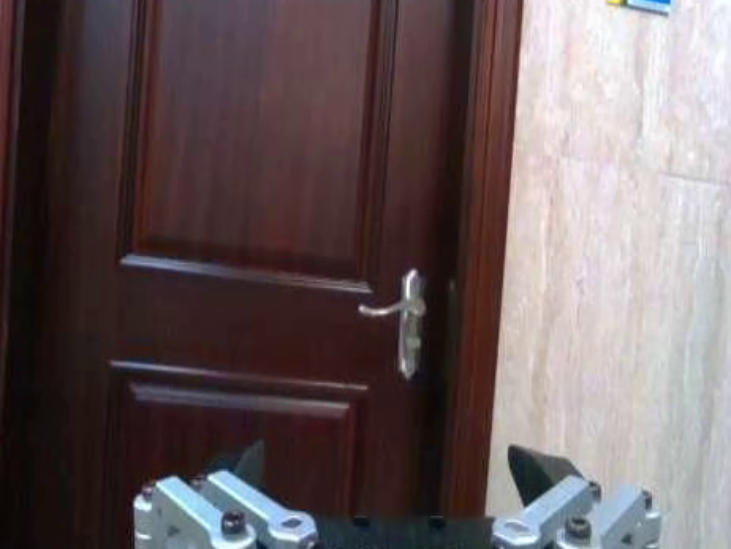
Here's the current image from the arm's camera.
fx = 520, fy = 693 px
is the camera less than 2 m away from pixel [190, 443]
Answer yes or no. Yes
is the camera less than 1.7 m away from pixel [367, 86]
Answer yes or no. Yes
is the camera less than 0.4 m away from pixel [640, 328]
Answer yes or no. No
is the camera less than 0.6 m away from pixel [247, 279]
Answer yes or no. No
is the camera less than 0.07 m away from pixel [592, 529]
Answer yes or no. No
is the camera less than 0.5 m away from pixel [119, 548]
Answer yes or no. No
